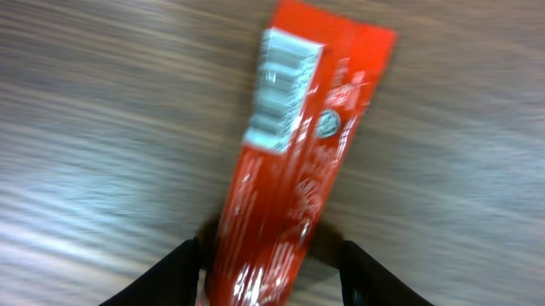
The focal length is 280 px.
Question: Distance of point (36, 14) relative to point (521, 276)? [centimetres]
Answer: Just about 18.4 centimetres.

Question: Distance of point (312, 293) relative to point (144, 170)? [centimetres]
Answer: Just about 7.5 centimetres.

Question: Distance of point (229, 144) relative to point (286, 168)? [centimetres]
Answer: Just about 2.3 centimetres.

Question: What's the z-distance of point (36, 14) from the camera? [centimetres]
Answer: Roughly 8.4 centimetres from the viewpoint.

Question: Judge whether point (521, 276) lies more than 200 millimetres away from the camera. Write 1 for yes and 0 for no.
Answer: 0

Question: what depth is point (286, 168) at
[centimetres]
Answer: 7.9 centimetres.

